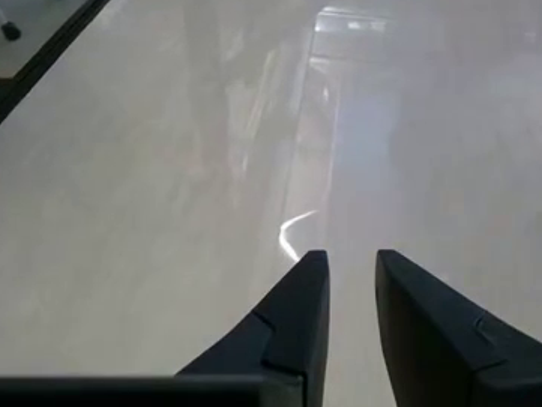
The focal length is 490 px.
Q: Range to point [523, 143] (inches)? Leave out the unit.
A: 10.9
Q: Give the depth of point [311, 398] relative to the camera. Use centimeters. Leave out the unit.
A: 6.9
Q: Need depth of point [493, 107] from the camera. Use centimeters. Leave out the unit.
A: 30.3
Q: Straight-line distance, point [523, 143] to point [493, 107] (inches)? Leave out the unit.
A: 1.5
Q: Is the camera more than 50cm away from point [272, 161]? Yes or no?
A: No.
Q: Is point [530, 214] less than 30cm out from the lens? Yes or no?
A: Yes.
